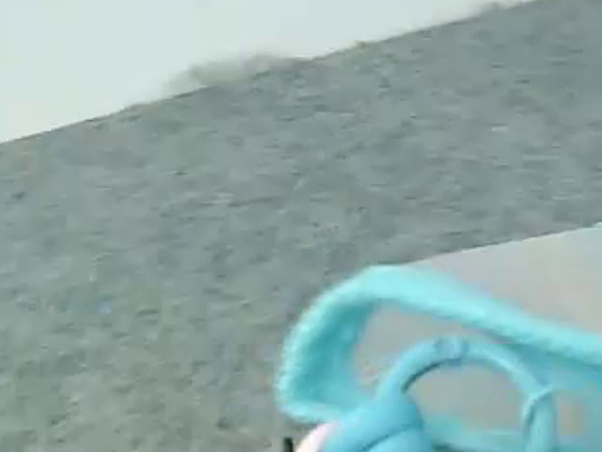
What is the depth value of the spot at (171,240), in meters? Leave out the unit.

0.347

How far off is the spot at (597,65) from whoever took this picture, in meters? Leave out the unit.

0.356

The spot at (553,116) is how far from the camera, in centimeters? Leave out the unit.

33.9

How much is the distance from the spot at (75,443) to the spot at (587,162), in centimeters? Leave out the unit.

20.5

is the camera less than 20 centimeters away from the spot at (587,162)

no

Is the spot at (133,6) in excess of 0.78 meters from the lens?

no

